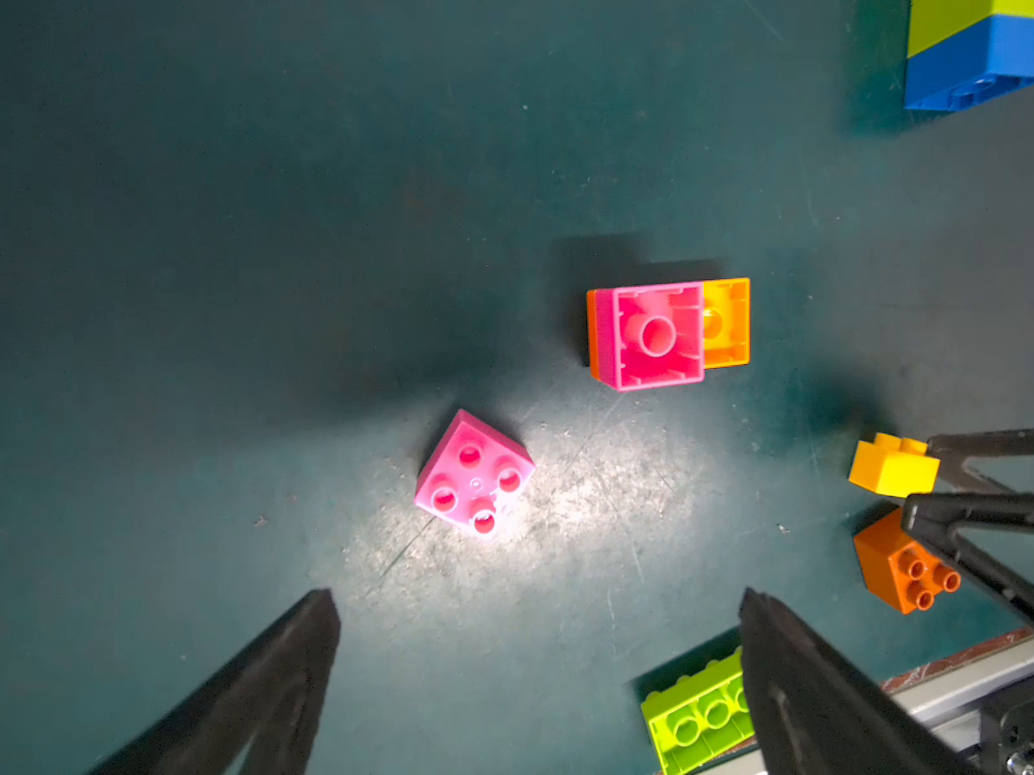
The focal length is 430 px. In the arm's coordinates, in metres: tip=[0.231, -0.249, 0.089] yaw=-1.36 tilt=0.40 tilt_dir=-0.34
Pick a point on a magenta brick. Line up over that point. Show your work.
Magenta brick: at (477, 472)
Spot straight below the gripper: (506, 510)
Offset right in the image ≈ -0.010 m
Offset up in the image ≈ 0.012 m
Image right, in the arm's axes = (cos(yaw), sin(yaw)) = (cos(-1.36), sin(-1.36)) = (0.209, -0.978)
Image up, in the arm's axes = (-sin(yaw), cos(yaw)) = (0.978, 0.209)
Move = offset right × image right + offset up × image up = -0.010 × (0.209, -0.978) + 0.012 × (0.978, 0.209) = (0.010, 0.012) m
Goal = tip + move = (0.231, -0.249) + (0.010, 0.012) = (0.241, -0.237) m
Distance to move = √(0.010² + 0.012²) = 0.016 m
Lined up before the move (within 0.02 m)? 0.016 < 0.02, so yes
